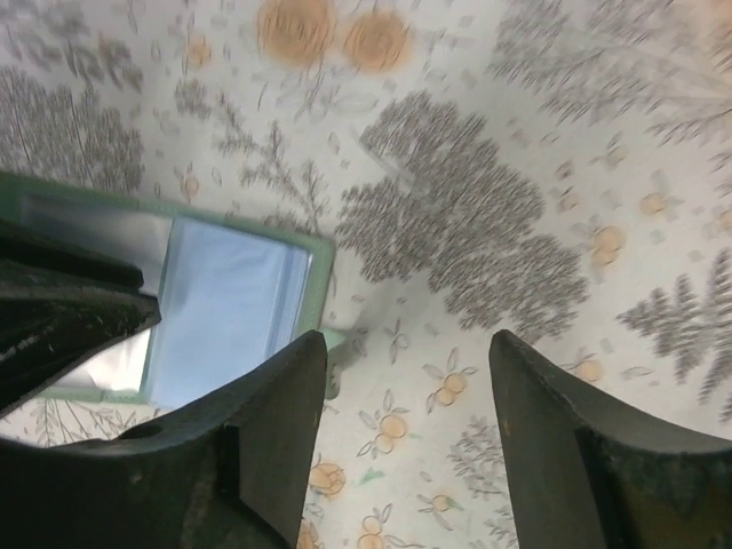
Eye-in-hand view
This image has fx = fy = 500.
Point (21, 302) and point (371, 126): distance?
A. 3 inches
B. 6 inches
B
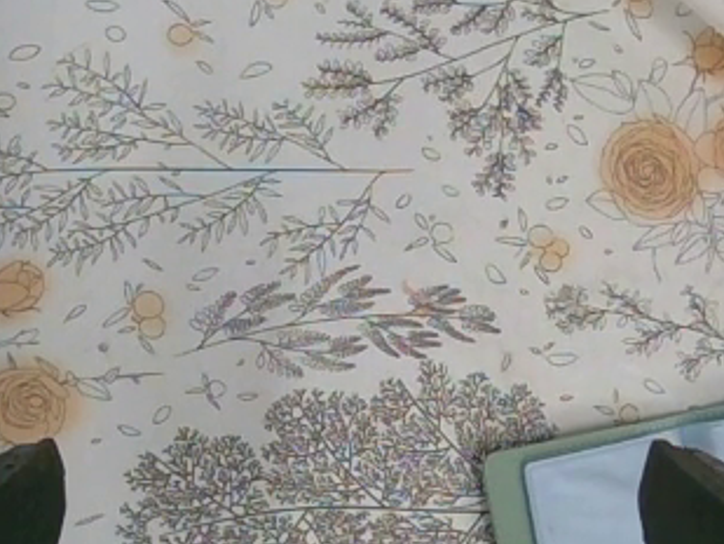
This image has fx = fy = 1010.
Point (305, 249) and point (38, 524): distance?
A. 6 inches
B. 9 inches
B
